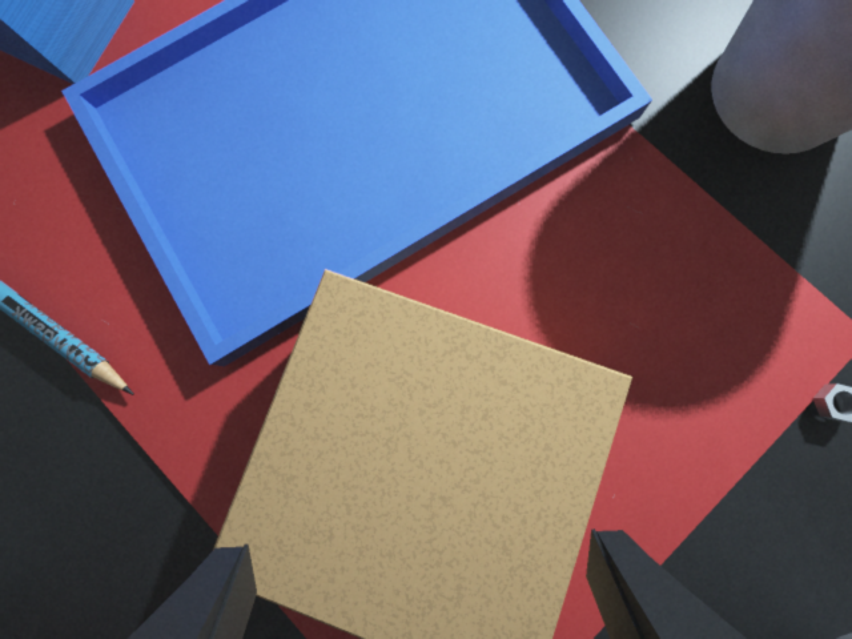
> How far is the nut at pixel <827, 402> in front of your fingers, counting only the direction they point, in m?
around 0.083 meters
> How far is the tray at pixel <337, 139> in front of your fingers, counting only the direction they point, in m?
around 0.152 meters
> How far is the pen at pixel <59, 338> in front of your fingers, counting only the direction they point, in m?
around 0.111 meters
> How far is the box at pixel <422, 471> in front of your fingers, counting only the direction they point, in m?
around 0.047 meters
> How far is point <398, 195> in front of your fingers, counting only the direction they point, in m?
around 0.138 meters
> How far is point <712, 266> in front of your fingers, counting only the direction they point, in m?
around 0.118 meters
